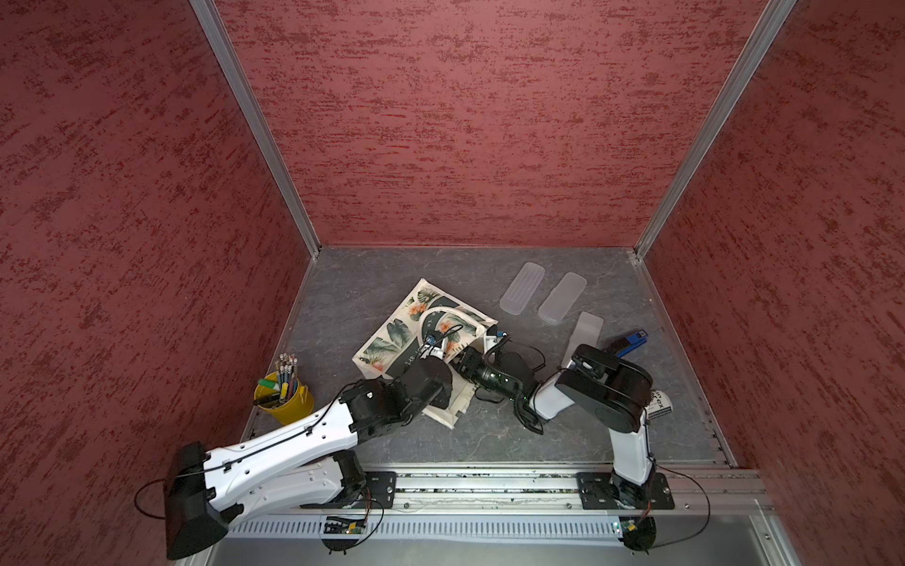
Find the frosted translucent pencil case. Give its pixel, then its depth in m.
(558, 304), 1.076 m
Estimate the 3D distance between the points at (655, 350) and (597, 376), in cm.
51.9
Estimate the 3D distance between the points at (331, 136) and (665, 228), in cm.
108.4
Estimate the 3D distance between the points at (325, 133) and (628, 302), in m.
1.035
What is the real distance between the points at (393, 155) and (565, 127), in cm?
48.0
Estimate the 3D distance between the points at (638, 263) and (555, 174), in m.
0.497
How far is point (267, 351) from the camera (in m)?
0.987
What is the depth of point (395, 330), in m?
0.885
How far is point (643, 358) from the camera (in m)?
0.974
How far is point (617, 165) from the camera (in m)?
1.008
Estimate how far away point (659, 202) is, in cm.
111.0
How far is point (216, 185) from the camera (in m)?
0.772
